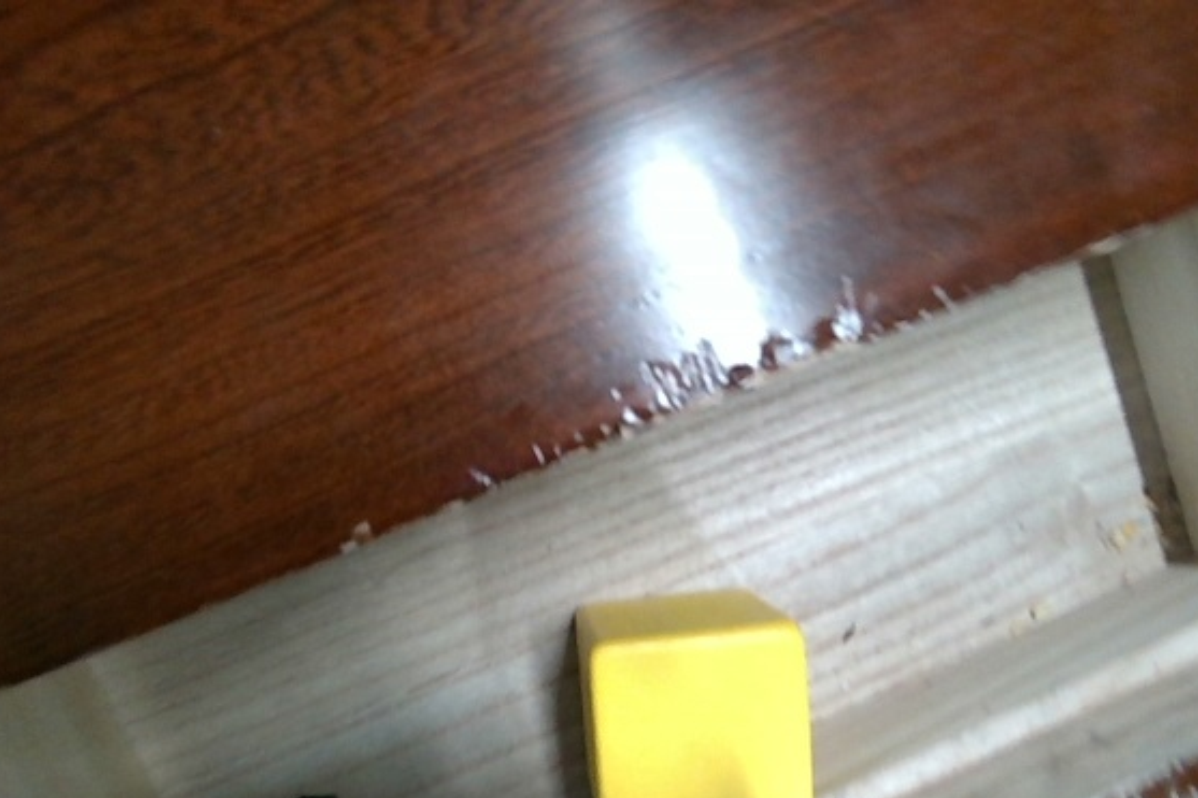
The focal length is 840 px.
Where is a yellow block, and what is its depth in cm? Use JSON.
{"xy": [693, 678], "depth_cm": 18.4}
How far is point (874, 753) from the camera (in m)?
0.219
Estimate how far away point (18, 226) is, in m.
0.125
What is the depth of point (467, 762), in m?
0.227
